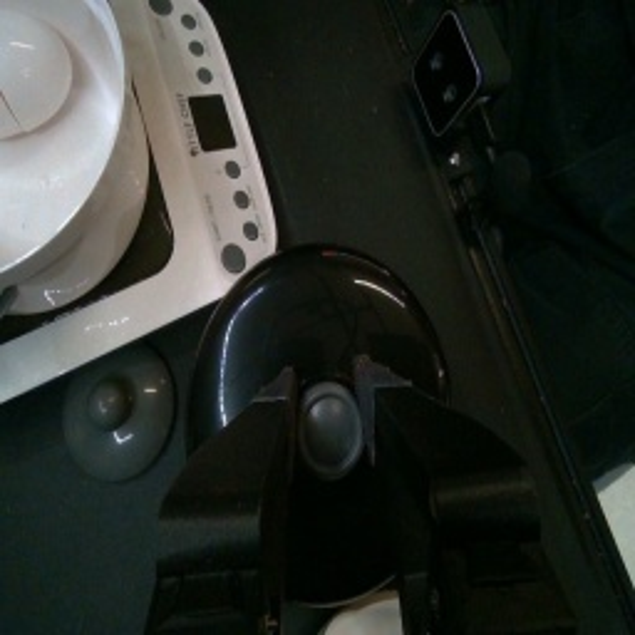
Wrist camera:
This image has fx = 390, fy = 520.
[request] quick check: the spot at (x=182, y=145) or the table at (x=373, y=152) closer to cam?
[reply] The spot at (x=182, y=145).
[request] How far is the spot at (x=157, y=487) from me, looking through this camera?
[reply] 20.1 cm.
[request] Please tell me the depth of the spot at (x=140, y=452) as seen from the camera.
[reply] 19.6 cm.
[request] Estimate the true distance between the spot at (x=132, y=311) and the table at (x=373, y=152).
[reply] 17.2 cm.
[request] Along the viewing direction, how far away is the spot at (x=390, y=226)?
[reply] 25.9 cm.
[request] I want to know how far the spot at (x=132, y=311) is from the camera.
[reply] 18.7 cm.
[request] How far apart, point to point, are the spot at (x=140, y=452) and the spot at (x=390, y=226)?
[reply] 18.0 cm.
